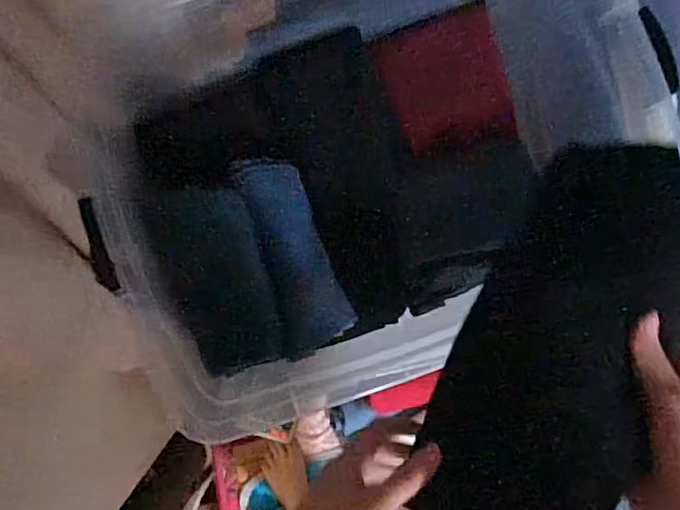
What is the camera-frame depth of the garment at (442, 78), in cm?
93.3
